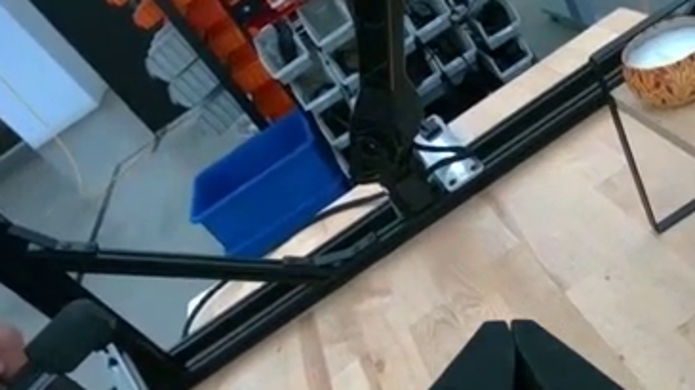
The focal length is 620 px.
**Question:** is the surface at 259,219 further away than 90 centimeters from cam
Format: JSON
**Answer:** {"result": true}

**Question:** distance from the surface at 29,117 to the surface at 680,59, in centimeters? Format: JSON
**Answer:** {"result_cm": 528}

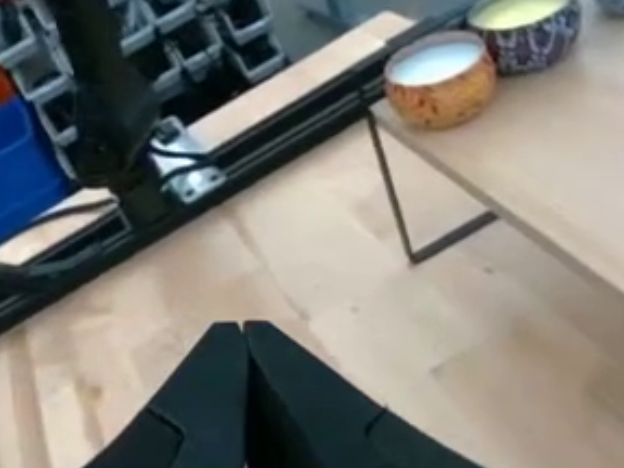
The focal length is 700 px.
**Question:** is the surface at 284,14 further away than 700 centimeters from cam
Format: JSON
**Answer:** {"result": false}

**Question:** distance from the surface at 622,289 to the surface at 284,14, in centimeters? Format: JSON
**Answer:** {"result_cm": 287}

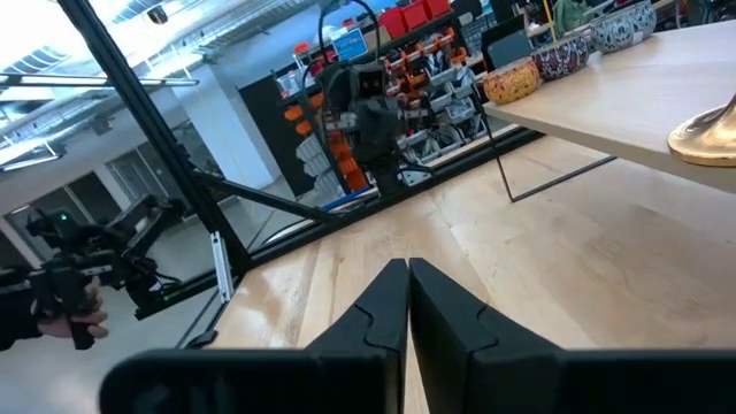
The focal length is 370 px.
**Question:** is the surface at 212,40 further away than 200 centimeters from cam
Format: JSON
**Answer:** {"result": true}

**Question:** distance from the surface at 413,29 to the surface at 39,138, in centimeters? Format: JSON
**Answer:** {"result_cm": 474}

